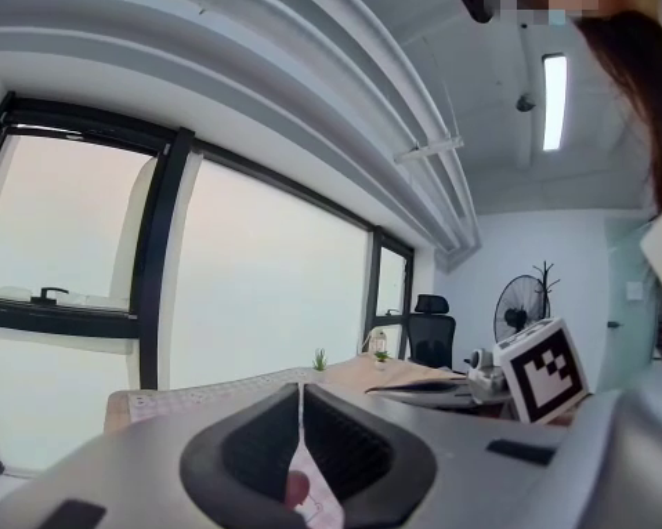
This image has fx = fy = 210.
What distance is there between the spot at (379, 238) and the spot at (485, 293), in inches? about 80.7 in
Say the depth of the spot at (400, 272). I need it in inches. about 98.4 in
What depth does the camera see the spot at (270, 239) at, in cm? about 118.4 cm
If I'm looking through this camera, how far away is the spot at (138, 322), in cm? about 58.7 cm
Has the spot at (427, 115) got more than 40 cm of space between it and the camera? yes
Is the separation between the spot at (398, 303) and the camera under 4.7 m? yes
